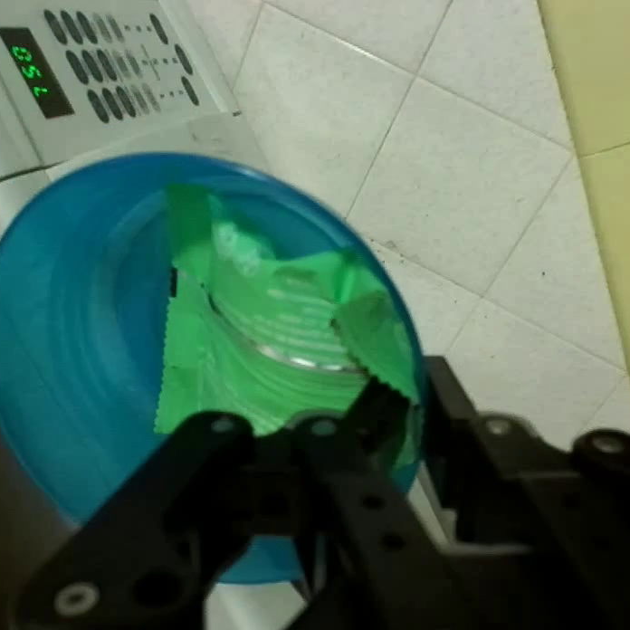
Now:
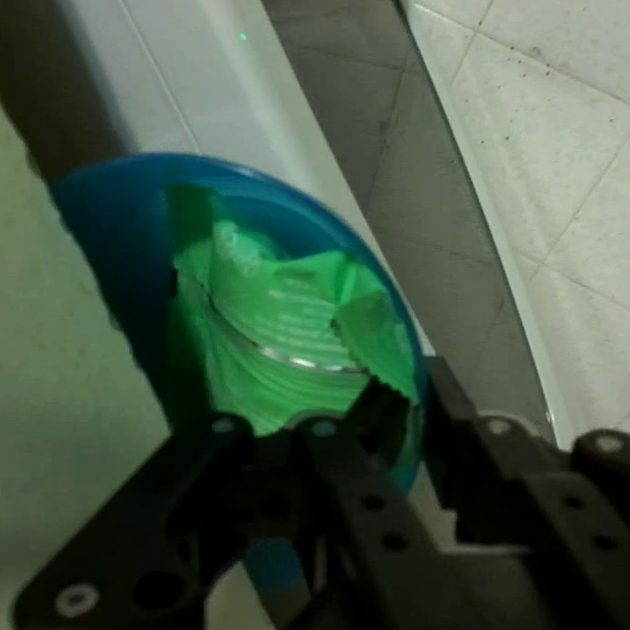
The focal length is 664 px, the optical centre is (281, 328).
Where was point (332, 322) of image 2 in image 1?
moved
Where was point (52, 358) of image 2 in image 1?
out of view
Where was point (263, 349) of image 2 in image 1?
moved
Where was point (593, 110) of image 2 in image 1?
[440, 293]
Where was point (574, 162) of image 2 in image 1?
[428, 332]
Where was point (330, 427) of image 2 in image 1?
on the gripper
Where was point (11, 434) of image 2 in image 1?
out of view
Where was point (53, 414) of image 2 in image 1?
out of view
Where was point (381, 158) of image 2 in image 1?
hidden
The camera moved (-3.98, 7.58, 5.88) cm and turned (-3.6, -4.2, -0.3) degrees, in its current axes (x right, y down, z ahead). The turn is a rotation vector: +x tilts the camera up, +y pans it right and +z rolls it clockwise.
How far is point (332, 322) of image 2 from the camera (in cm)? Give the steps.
Same point in image 1: it moved, so can't triangulate
Estimated depth ≈ 16.1 cm
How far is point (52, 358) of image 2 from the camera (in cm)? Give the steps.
Same point in image 1: out of view, so can't triangulate
Estimated depth ≈ 12.9 cm
